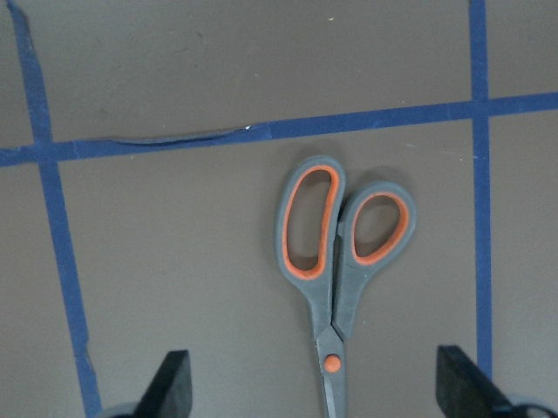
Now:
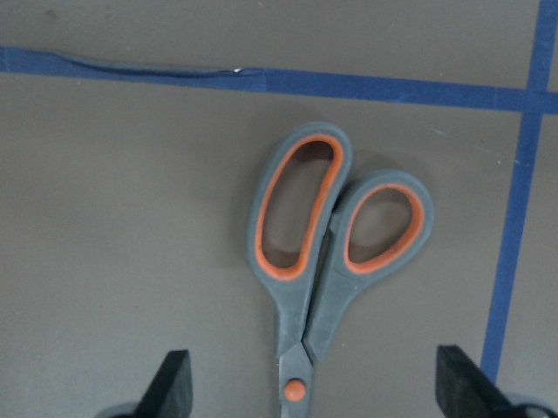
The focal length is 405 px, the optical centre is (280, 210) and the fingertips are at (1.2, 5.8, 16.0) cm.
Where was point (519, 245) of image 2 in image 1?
[489, 221]
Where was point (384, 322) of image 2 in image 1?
[392, 299]
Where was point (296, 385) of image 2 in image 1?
[333, 359]
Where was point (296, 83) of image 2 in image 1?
[294, 128]
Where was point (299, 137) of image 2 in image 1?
[303, 170]
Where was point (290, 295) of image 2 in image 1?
[316, 290]
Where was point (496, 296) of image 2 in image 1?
[479, 264]
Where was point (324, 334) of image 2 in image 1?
[348, 315]
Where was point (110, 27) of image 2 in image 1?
[147, 113]
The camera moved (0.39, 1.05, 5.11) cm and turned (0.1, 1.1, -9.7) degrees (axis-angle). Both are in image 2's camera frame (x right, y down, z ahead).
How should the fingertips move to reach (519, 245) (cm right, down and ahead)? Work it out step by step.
Match in image 1: (489, 221)
Lens distortion: small
Without the rotation = (489, 221) rotated by (-0.1, -1.1, 9.7) degrees = (474, 256)
Shift in x = 474 - 519 = -45 px
Pixels from centre = 474 - 280 = 194 px
Depth = (focal length * move right - pixels from centre * move ahead) / shift = (405 * 0.39 - 194 * 5.11) / (-45) = (157.95 - 991.34) / (-45) = -833.39 / (-45) = 18.5 cm
Right of the camera = (x - centre x) * depth / focal length = (519 - 280) * 18.5 / 405 = 10.9 cm
Down from the camera = (y - centre y) * depth / focal length = (245 - 210) * 18.5 / 405 = 1.6 cm
From the fingertips = (right, down, depth) - fingertips = (10.9, 1.6, 18.5) - (1.2, 5.8, 16.0) = (9.7, -4.2, 2.5) cm
Would closing now pinch that exact spot? no
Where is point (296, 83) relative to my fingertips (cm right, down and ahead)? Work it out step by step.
Match in image 1: (294, 128)
Lens distortion: small
Without the rotation = (294, 128) rotated by (-0.1, -1.1, 9.7) degrees = (300, 132)
Shift in y = 132 - 83 = 49 px
Pixels from centre = 132 - 210 = -78 px
Depth = (focal length * move down - pixels from centre * move ahead) / shift = (405 * 1.05 - (-78) * 5.11) / 49 = (425.25 - (-398.58)) / 49 = 823.83 / 49 = 16.8 cm
Right of the camera = (x - centre x) * depth / focal length = (296 - 280) * 16.8 / 405 = 0.7 cm
Down from the camera = (y - centre y) * depth / focal length = (83 - 210) * 16.8 / 405 = -5.3 cm
From the fingertips = (right, down, depth) - fingertips = (0.7, -5.3, 16.8) - (1.2, 5.8, 16.0) = (-0.5, -11.1, 0.8) cm
Would closing now pinch that exact spot? no
